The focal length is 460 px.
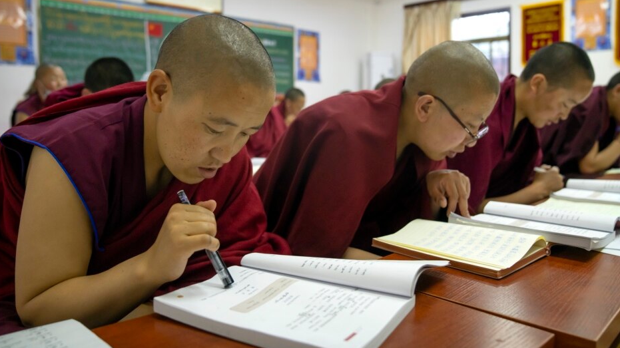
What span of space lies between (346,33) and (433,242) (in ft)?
21.0

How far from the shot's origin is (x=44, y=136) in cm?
79

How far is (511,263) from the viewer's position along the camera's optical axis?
2.83 ft

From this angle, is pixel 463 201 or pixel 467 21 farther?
pixel 467 21

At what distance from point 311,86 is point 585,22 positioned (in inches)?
136

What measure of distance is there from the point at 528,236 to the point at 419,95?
55 centimetres

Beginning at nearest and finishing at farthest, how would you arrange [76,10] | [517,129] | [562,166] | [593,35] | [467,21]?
[517,129] < [562,166] < [76,10] < [593,35] < [467,21]

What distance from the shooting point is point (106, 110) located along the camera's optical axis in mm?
916

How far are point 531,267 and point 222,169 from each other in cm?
68

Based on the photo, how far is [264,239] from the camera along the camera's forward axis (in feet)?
3.55

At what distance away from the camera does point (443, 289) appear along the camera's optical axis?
0.79 metres

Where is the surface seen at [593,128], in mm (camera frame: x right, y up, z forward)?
(1702, 272, 2726)

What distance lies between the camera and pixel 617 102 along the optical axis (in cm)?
289

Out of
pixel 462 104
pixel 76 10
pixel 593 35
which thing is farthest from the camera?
pixel 593 35

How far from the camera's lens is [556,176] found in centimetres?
190

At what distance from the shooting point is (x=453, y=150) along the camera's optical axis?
1.39 metres

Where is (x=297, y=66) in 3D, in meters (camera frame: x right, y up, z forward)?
(-0.17, 1.46, 6.29)

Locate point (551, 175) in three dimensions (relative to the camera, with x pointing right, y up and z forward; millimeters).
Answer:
(1011, -6, 1907)

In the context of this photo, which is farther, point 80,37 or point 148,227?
point 80,37

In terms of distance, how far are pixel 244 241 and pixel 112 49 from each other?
168 inches

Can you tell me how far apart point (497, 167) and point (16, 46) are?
13.4ft

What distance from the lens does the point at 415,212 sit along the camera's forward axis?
1535 mm

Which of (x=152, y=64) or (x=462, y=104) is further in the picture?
(x=152, y=64)
